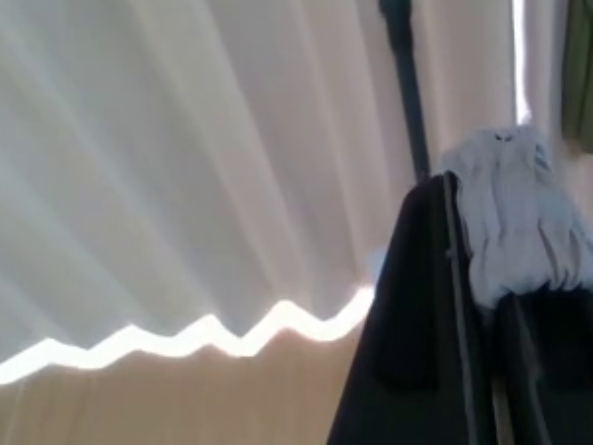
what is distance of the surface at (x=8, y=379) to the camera approx. 156.8 centimetres
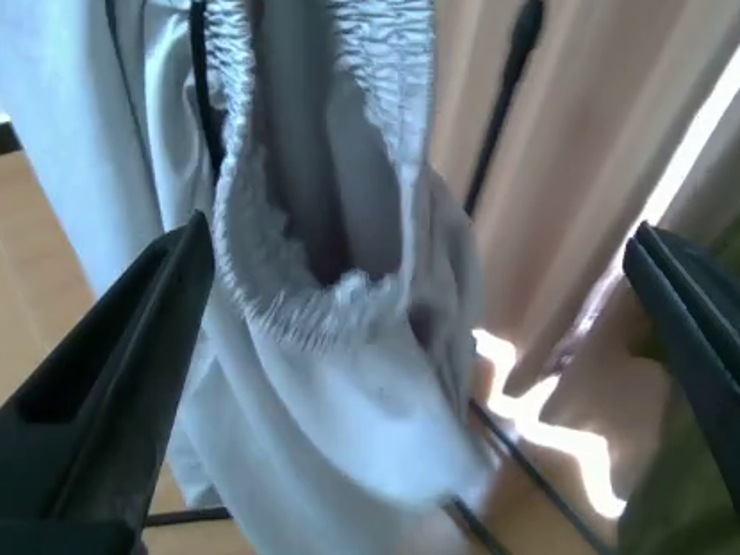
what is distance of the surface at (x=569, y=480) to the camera approx. 110.5 centimetres
